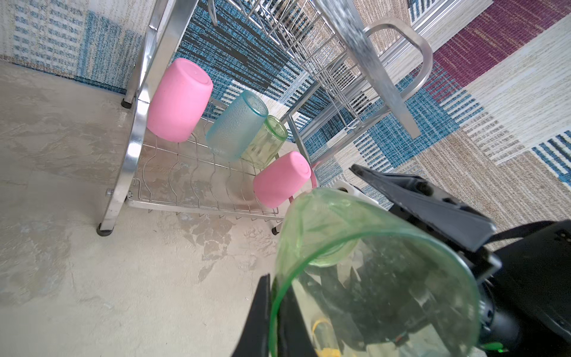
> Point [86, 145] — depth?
Around 0.291 m
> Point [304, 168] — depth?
Around 0.379 m
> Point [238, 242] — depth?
Around 0.381 m
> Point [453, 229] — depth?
Around 0.118 m
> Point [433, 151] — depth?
Around 0.588 m
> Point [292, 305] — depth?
Around 0.072 m
